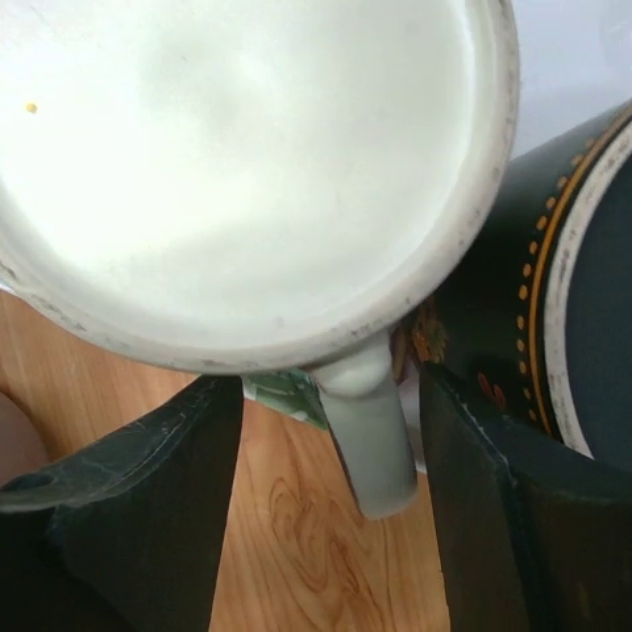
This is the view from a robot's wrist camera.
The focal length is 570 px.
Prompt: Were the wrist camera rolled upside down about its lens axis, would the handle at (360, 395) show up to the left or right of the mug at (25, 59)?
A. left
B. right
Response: A.

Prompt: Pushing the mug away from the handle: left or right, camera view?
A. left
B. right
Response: A.

